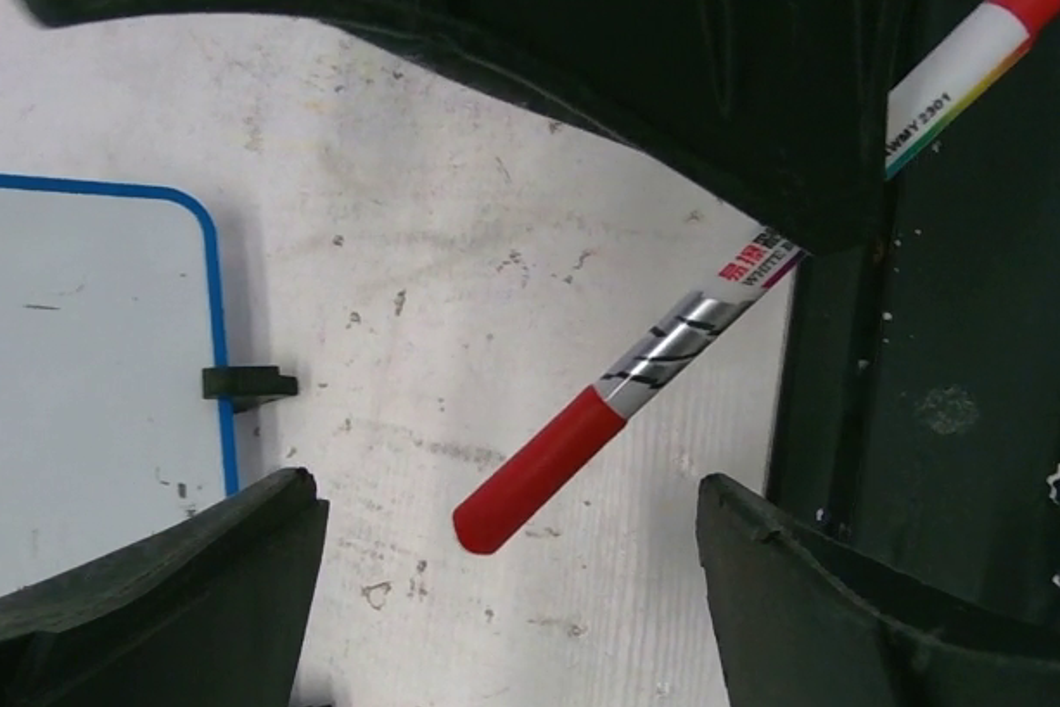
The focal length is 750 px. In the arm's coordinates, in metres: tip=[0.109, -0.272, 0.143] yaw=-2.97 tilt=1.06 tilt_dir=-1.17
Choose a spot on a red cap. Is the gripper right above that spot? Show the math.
Red cap: at (536, 471)
Spot straight below the gripper: (507, 486)
Error right in the image ~ 0.007 m
Error up in the image ~ 0.004 m
Image right, in the arm's axes = (cos(yaw), sin(yaw)) = (cos(-2.97), sin(-2.97)) = (-0.985, -0.171)
Image up, in the arm's axes = (-sin(yaw), cos(yaw)) = (0.171, -0.985)
Move = error right * image right + error up * image up = 0.007 * (-0.985, -0.171) + 0.004 * (0.171, -0.985) = (-0.006, -0.005) m
New position = tip + move = (0.109, -0.272) + (-0.006, -0.005) = (0.103, -0.277) m
Distance to move = sqrt((-0.006)**2 + (-0.005)**2) = 0.008 m
Lined up (within 0.02 m)? 0.008 < 0.02, so yes
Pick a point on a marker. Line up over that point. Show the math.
Marker: at (989, 38)
Spot straight below the gripper: (507, 486)
Error right in the image ~ 0.088 m
Error up in the image ~ 0.074 m
Image right, in the arm's axes = (cos(yaw), sin(yaw)) = (cos(-2.97), sin(-2.97)) = (-0.985, -0.171)
Image up, in the arm's axes = (-sin(yaw), cos(yaw)) = (0.171, -0.985)
Move = error right * image right + error up * image up = 0.088 * (-0.985, -0.171) + 0.074 * (0.171, -0.985) = (-0.074, -0.088) m
New position = tip + move = (0.109, -0.272) + (-0.074, -0.088) = (0.035, -0.360) m
Distance to move = sqrt((-0.074)**2 + (-0.088)**2) = 0.115 m
Already lined up (within 0.02 m)? 0.115 >= 0.02, so no
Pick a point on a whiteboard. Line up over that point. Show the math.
Whiteboard: at (18, 443)
Spot straight below the gripper: (507, 486)
Error right in the image ~ -0.222 m
Error up in the image ~ 0.016 m
Image right, in the arm's axes = (cos(yaw), sin(yaw)) = (cos(-2.97), sin(-2.97)) = (-0.985, -0.171)
Image up, in the arm's axes = (-sin(yaw), cos(yaw)) = (0.171, -0.985)
Move = error right * image right + error up * image up = -0.222 * (-0.985, -0.171) + 0.016 * (0.171, -0.985) = (0.221, 0.022) m
New position = tip + move = (0.109, -0.272) + (0.221, 0.022) = (0.330, -0.250) m
Distance to move = sqrt(0.221**2 + 0.022**2) = 0.222 m
Already lined up (within 0.02 m)? 0.222 >= 0.02, so no
